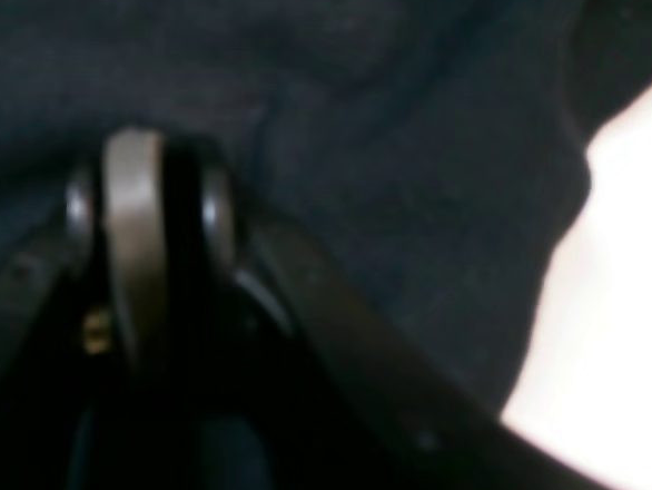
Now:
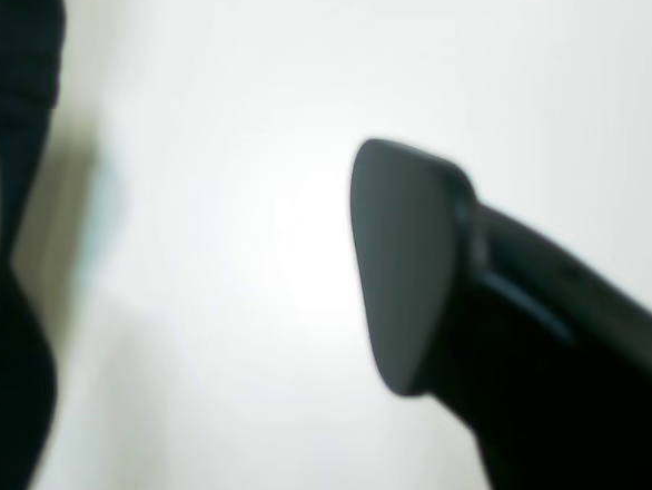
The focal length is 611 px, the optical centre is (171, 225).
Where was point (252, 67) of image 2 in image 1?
out of view
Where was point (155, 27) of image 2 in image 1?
out of view
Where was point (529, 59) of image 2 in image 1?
out of view
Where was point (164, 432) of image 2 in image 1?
out of view
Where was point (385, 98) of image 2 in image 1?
out of view
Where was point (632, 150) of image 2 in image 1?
out of view
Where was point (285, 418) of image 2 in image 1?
out of view
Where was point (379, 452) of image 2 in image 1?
out of view
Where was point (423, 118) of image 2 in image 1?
out of view
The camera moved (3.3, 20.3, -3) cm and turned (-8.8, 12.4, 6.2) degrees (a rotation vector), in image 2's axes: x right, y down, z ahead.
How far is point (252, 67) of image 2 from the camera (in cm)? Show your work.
In image 1: out of view, so can't triangulate
Estimated depth ≈ 18.2 cm
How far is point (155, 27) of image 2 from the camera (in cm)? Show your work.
In image 1: out of view, so can't triangulate
Estimated depth ≈ 17.4 cm
